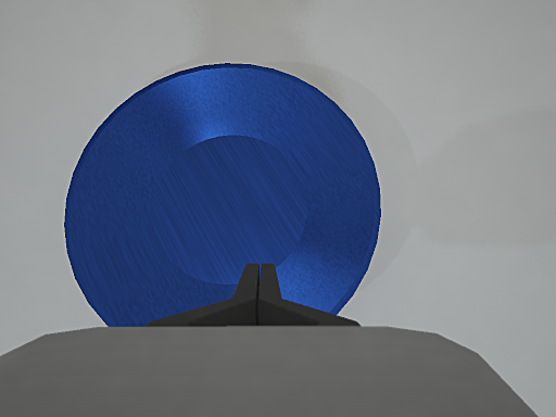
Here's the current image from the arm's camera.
In camera terms, does the TCP go up or down to point at the plate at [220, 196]?
A: up
B: down
Answer:
A: up
What's the along-axis gap between the gripper tips and point [506, 265]?
A: 1.7 in
B: 2.9 in
C: 1.1 in
D: 0.6 in
Answer:
A: 1.7 in
Determine the lateral and vertical displacement of the end effector required to align it with point [192, 1] in the gripper's own frame.
A: right by 2.0 in / up by 5.7 in
B: left by 2.0 in / up by 5.7 in
C: right by 2.0 in / down by 5.7 in
D: left by 2.0 in / down by 5.7 in
Answer:
B: left by 2.0 in / up by 5.7 in
Left or right of the claw is the plate?
A: right
B: left
Answer:
B: left
After a 1 in push forward along its pointing axis, is the end effector still shy of the plate?
A: Yes
B: No
Answer:
A: Yes
How far does the arm still need to advance before the fingertips are even with point [418, 315]?
A: 0.7 in
B: 1.3 in
C: 2.4 in
D: 4.3 in
Answer:
B: 1.3 in
